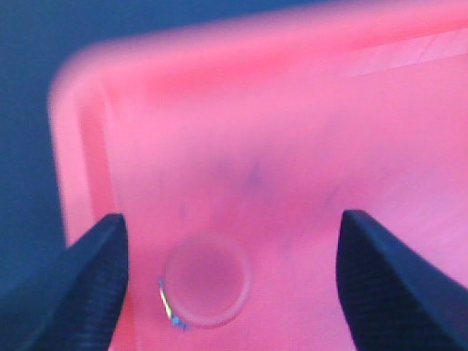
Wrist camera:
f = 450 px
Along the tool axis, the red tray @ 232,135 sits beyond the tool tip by 18.3 centimeters.
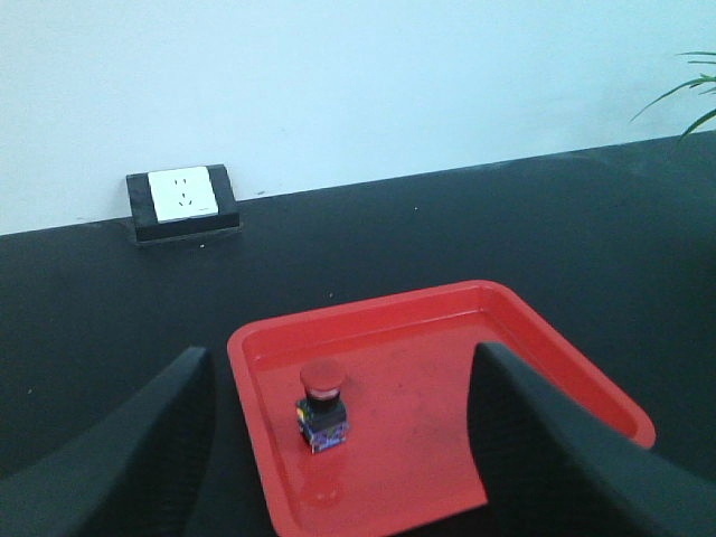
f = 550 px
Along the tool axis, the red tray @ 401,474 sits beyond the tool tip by 25.3 centimeters.
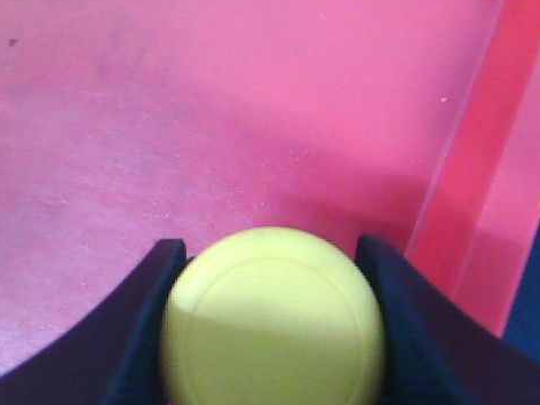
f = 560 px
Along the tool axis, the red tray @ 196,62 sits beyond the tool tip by 10.1 centimeters.
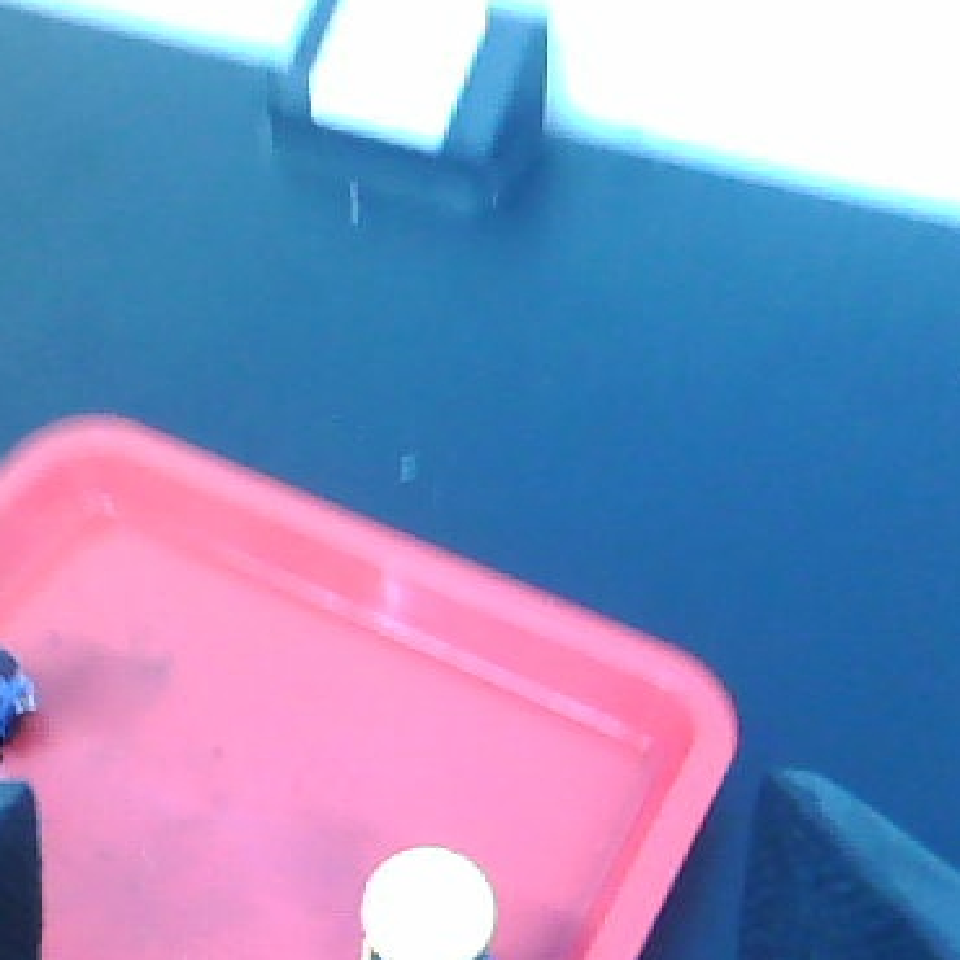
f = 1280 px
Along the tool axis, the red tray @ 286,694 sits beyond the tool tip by 36.1 centimeters.
